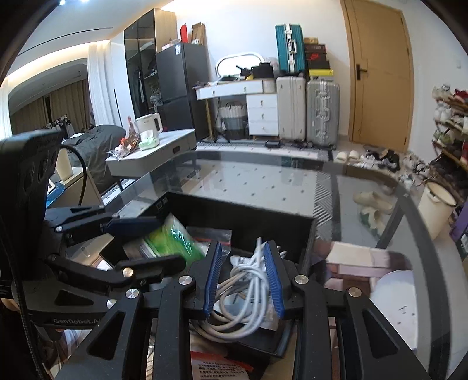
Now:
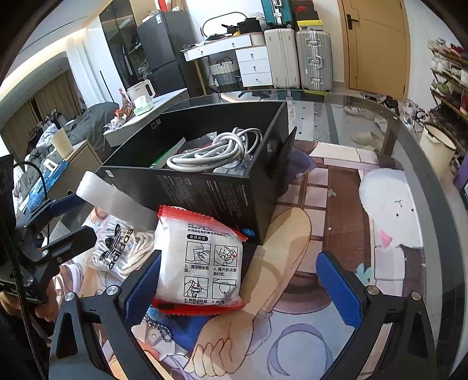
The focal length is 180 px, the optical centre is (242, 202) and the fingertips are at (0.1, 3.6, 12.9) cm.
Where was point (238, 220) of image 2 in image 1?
[250, 356]
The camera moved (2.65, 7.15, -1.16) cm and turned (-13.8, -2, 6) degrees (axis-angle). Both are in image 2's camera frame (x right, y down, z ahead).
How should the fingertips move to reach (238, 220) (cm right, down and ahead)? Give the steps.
Match in image 1: (250, 356)
Lens distortion: too large to triangulate
Depth by eye ≈ 12.5 cm
Right of the camera = (x − centre x) × depth / focal length = (238 − 242) × 12.5 / 180 = -0.3 cm
Down from the camera = (y − centre y) × depth / focal length = (220 − 202) × 12.5 / 180 = 1.2 cm
From the fingertips = (right, down, depth) − fingertips = (-0.3, 1.2, 12.5) − (0.1, 3.6, 12.9) = (-0.4, -2.4, -0.4) cm
Between the fingers? no
